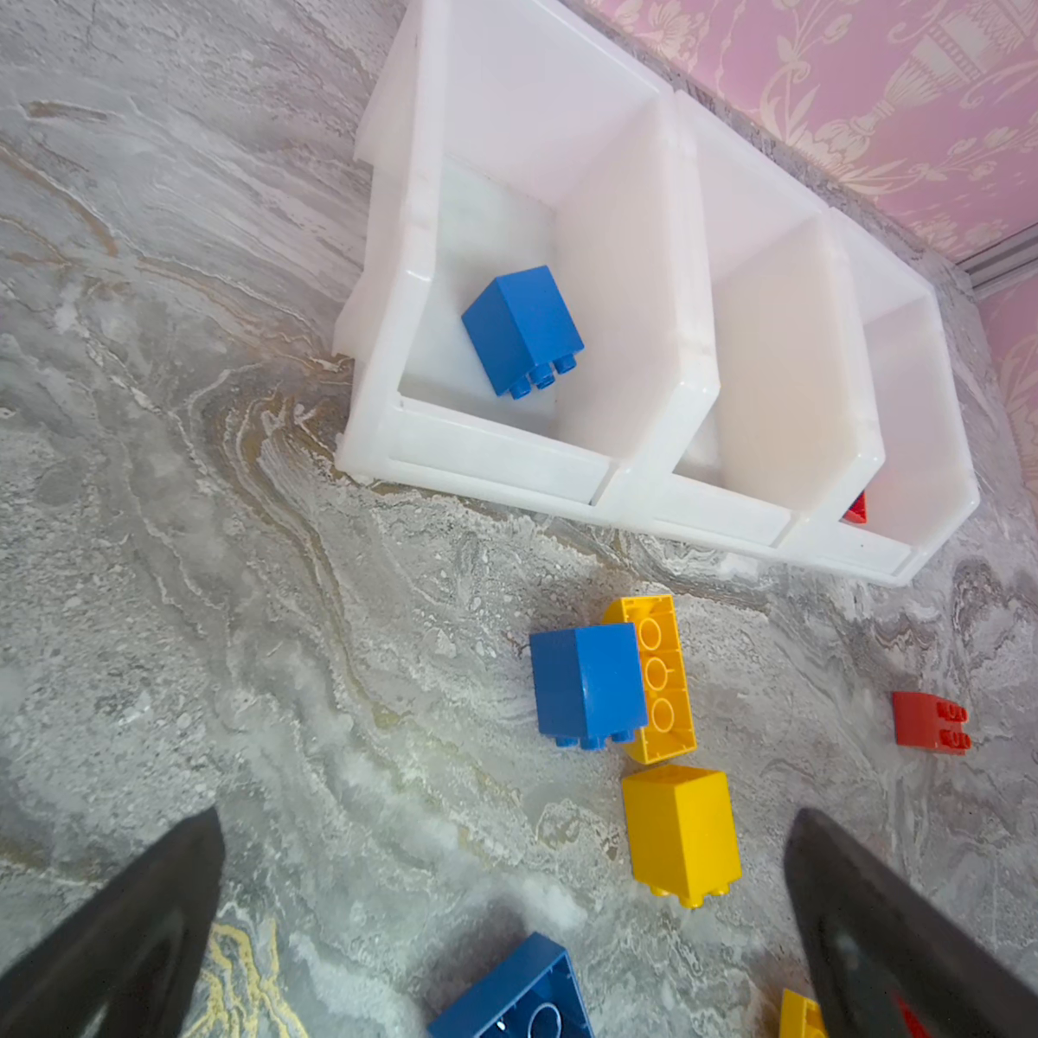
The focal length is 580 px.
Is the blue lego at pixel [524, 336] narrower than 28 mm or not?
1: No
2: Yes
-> 1
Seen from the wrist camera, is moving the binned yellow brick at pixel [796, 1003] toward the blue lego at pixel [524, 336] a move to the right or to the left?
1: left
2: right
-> 1
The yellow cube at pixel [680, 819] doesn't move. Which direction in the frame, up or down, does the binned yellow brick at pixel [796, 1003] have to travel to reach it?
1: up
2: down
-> 1
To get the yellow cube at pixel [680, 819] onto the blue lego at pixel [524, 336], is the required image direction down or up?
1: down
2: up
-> 2
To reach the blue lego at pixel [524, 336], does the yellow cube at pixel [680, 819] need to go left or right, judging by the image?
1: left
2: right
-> 1
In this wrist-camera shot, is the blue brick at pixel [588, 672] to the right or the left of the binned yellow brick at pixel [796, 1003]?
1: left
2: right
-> 1
